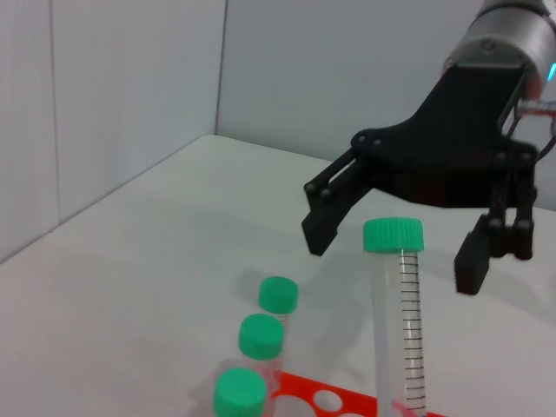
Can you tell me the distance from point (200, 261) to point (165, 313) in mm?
85

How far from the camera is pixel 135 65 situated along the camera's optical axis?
22.70 inches

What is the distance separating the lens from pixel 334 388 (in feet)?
1.00

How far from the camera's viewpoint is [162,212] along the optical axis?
57.9 centimetres

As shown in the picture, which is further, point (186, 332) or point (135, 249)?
point (135, 249)

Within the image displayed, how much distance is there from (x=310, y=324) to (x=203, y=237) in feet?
0.52

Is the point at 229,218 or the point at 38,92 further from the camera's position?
the point at 229,218

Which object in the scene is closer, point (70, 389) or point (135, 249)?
point (70, 389)

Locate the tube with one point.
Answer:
(401, 340)

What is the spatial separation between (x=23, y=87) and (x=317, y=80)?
1.451 ft

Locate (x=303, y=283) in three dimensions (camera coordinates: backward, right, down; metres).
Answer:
(-0.497, 0.030, 0.069)

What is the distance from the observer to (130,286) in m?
0.45

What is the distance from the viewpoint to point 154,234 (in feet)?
1.76

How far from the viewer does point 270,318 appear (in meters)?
0.25

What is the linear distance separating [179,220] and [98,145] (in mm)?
113

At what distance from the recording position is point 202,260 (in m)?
0.51

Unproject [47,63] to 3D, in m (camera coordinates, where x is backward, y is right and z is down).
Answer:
(-0.447, -0.188, -0.123)

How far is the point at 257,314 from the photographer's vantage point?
0.822 ft
